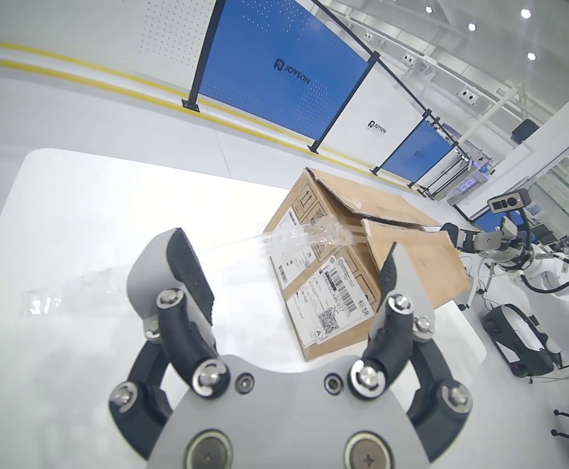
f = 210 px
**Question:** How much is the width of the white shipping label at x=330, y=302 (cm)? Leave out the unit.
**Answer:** 7.8

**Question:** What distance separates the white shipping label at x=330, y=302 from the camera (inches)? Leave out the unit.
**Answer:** 10.5

